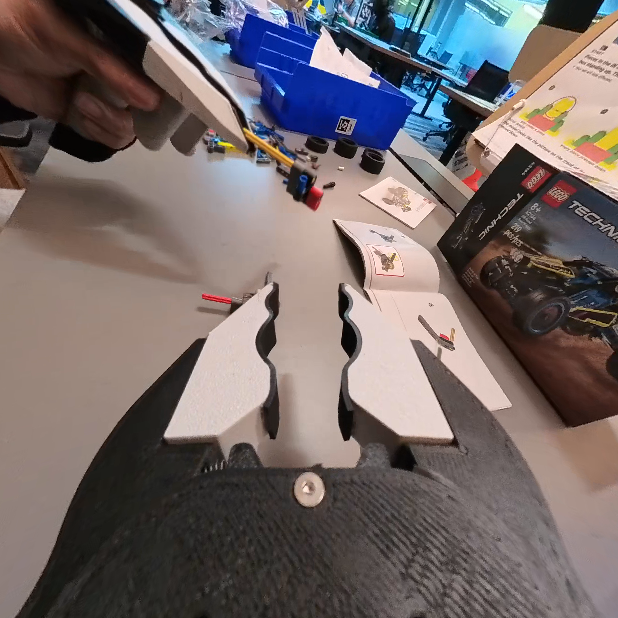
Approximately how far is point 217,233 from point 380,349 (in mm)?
231

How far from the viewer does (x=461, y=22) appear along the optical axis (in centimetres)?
471.3

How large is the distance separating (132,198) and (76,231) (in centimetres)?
6.7

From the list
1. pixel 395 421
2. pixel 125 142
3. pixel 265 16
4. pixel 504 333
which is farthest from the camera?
pixel 265 16

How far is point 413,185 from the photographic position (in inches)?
20.50

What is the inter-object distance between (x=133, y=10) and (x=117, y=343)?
0.622ft

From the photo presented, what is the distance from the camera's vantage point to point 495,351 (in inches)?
10.84

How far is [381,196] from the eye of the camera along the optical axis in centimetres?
44.0

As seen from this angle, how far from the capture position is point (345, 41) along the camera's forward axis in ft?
9.93

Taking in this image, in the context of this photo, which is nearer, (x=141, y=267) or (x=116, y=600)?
(x=116, y=600)

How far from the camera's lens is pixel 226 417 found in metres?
0.07

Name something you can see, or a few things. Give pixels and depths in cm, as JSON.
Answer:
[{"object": "table", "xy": [134, 267], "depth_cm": 21.0}]

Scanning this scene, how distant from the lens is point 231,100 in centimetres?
16.5

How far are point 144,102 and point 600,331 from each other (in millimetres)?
373

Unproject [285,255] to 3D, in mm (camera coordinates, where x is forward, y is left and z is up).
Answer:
(274, 25, 57)

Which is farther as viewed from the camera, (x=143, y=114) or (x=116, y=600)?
(x=143, y=114)

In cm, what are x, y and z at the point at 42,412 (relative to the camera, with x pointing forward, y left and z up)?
(13.7, 14.1, -5.5)

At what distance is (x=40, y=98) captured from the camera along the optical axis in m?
0.18
